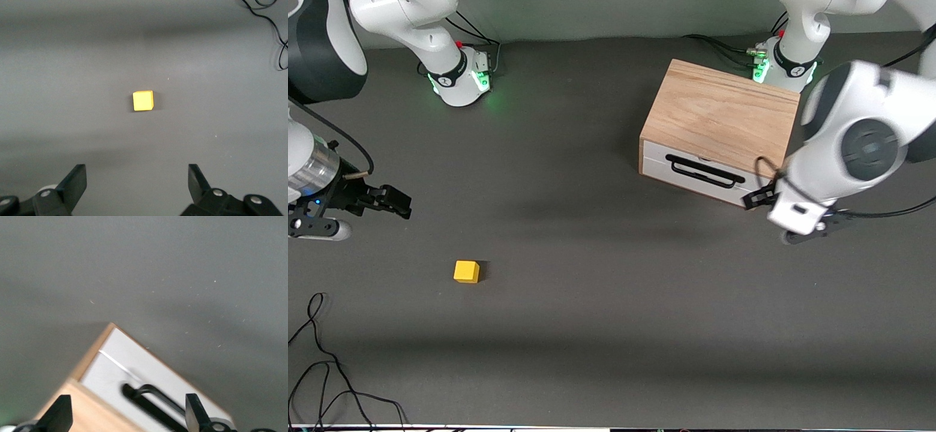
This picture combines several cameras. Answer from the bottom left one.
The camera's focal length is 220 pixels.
The handle at (168, 399) lies roughly 0.181 m from the fingertips.
